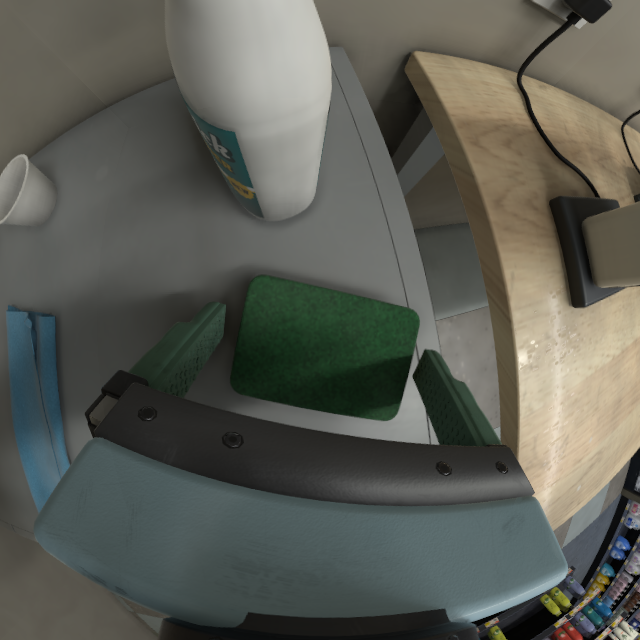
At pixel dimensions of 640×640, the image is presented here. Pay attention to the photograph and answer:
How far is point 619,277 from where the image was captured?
13.9 cm

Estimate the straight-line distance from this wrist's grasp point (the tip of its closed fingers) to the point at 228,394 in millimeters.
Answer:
75

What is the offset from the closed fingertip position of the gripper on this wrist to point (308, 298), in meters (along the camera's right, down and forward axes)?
(-0.008, -0.023, -0.008)

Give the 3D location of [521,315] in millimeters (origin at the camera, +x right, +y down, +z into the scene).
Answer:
(162, -4, 189)

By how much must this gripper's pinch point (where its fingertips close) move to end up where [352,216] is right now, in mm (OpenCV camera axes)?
(19, -80, 25)

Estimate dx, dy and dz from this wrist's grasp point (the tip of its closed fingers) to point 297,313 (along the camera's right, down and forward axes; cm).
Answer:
(-1.4, -1.6, -0.9)

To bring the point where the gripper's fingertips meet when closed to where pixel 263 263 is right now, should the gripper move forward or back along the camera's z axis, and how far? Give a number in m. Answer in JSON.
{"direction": "forward", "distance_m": 0.021}

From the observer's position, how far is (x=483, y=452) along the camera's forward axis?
0.214 feet

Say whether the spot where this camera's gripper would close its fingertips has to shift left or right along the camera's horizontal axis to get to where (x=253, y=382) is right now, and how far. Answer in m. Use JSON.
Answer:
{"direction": "left", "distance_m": 0.037}

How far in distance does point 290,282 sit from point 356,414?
78 mm

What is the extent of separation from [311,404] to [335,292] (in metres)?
0.060

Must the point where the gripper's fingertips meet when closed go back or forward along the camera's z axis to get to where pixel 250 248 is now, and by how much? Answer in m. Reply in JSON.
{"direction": "forward", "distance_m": 0.020}

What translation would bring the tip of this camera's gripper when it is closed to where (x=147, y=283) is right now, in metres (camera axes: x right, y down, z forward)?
(-0.120, -0.037, 0.015)

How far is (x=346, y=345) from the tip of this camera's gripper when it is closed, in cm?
1.3

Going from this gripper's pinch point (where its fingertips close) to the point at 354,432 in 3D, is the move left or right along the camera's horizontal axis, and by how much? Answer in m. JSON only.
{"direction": "right", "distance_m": 0.021}

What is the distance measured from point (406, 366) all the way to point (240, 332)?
0.296 feet

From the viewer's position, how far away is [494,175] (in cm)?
18.5

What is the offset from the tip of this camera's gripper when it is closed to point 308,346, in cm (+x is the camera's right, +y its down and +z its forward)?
(-0.8, 0.1, -0.8)

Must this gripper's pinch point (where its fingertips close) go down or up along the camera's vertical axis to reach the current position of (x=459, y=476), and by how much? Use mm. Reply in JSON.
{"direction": "down", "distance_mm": 26}

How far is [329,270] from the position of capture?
176mm
